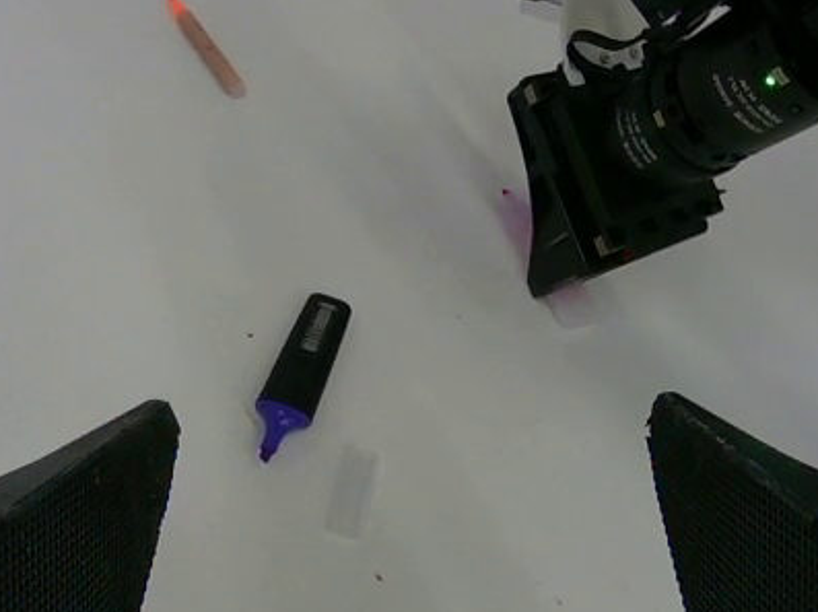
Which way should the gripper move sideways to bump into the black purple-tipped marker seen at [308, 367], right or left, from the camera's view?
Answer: left
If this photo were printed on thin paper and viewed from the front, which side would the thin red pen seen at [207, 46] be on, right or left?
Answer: left
